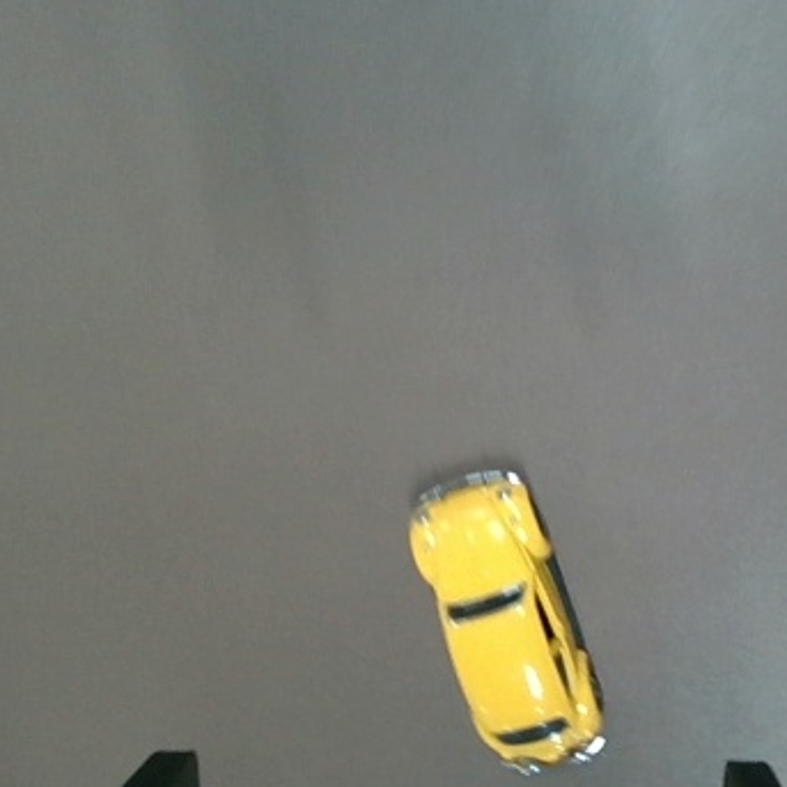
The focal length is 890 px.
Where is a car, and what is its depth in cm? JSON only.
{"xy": [508, 618], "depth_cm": 30.6}
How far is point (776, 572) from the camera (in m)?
0.326
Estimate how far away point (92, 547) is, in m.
0.363
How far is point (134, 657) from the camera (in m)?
0.368
